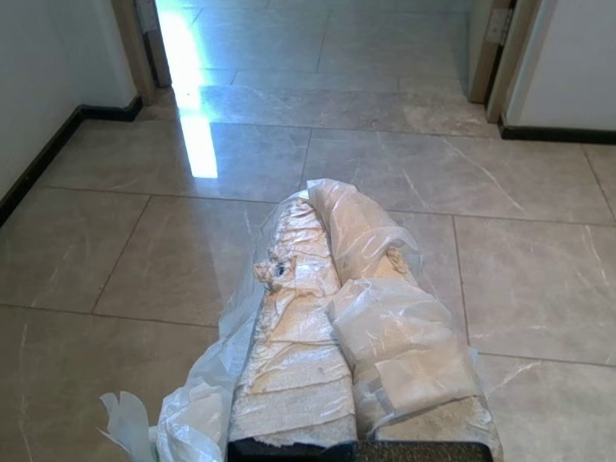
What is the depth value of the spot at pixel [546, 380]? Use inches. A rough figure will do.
Its depth is about 38 in.
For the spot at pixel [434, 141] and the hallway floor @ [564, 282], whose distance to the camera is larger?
The spot at pixel [434, 141], it's more distant.
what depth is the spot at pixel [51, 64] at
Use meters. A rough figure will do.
About 1.46 m from the camera.
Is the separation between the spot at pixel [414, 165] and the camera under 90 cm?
no
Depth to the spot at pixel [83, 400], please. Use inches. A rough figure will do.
Around 37 in.
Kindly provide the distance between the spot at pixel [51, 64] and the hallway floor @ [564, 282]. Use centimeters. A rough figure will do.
Roughly 153 cm.
